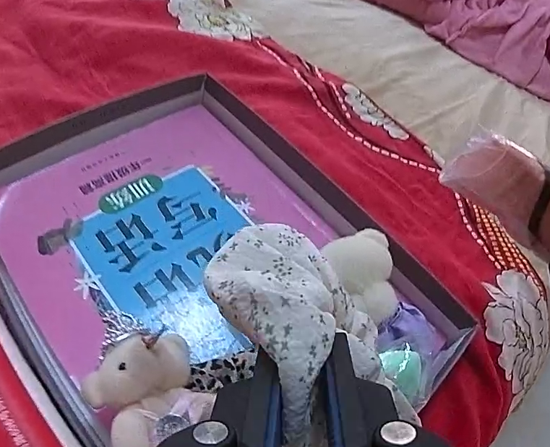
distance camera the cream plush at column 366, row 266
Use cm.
Somewhere near 26.8 centimetres.

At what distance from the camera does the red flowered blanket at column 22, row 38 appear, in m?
It's 0.408 metres away.

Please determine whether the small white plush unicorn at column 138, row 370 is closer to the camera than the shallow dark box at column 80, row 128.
yes

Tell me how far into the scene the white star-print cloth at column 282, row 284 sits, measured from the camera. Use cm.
It's about 11.8 centimetres away.

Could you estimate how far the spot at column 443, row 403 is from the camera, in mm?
Around 261 millimetres.

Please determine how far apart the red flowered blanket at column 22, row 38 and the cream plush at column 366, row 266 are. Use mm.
~436 millimetres

